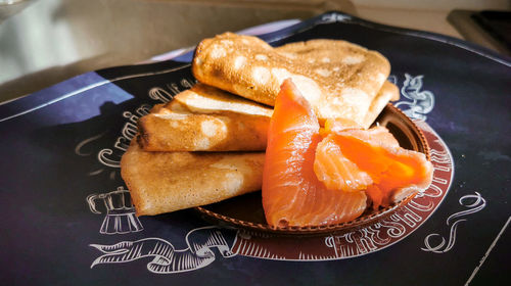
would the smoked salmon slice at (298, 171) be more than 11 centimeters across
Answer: no
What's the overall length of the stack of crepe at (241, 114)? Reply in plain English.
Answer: Estimated 18.8 centimeters.
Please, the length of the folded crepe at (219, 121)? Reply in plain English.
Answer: I make the folded crepe at (219, 121) about 16.6 centimeters.
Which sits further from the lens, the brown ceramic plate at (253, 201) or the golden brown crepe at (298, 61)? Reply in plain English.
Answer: It would be the golden brown crepe.
